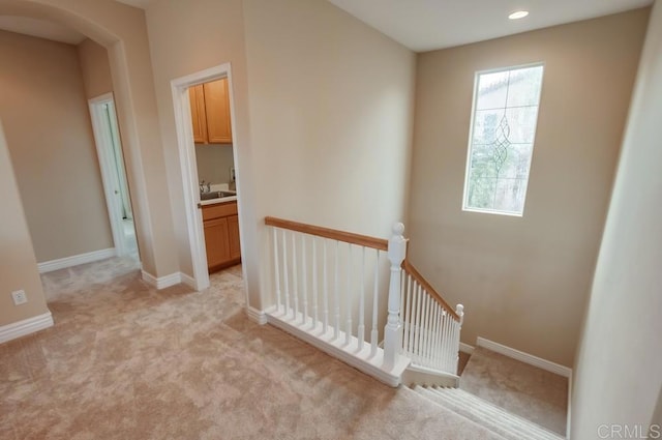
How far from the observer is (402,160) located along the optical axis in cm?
418

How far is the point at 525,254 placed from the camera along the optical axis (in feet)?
12.2

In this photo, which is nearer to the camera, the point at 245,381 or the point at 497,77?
the point at 245,381

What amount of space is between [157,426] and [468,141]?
166 inches

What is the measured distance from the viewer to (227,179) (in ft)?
14.8

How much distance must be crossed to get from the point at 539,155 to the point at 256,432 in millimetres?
3928

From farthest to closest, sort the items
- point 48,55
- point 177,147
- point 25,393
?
point 48,55 > point 177,147 > point 25,393

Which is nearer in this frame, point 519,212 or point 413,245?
point 519,212

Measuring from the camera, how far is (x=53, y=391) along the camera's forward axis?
1800 millimetres

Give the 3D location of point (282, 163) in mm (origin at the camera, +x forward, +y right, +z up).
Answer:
(2398, -395, 467)

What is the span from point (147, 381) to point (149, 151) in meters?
2.11

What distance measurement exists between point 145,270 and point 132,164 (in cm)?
121

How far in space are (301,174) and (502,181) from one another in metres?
2.81

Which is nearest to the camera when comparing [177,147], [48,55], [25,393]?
[25,393]

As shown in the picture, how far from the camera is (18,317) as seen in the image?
7.60 feet

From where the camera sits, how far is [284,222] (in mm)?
2240

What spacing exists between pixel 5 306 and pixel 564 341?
5.67 m

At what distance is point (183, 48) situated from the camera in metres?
2.46

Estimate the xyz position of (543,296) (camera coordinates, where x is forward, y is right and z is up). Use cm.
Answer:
(369, 268, -97)

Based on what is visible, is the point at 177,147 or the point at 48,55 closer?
the point at 177,147

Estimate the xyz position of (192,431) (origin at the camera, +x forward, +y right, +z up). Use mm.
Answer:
(1562, -738, -1128)

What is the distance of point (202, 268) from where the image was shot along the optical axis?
123 inches

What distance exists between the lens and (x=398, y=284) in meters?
1.77
